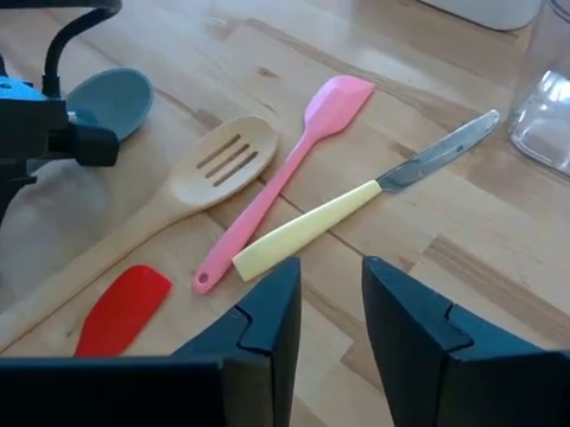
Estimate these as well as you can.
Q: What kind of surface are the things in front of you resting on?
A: They are resting on a light wooden surface.
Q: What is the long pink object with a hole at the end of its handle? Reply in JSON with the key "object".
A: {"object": "spatula"}
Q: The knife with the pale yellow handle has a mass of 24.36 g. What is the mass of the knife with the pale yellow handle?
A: The knife has a mass of 24.36 g.
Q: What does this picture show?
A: Several kitchen utensils, including a slotted spoon, spatulas and a knife, lie on a wooden surface in front of your dark gripper fingers.
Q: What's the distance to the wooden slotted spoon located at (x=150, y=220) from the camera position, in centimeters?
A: 28.6
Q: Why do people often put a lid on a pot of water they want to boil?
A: A lid traps heat, so the water boils sooner.
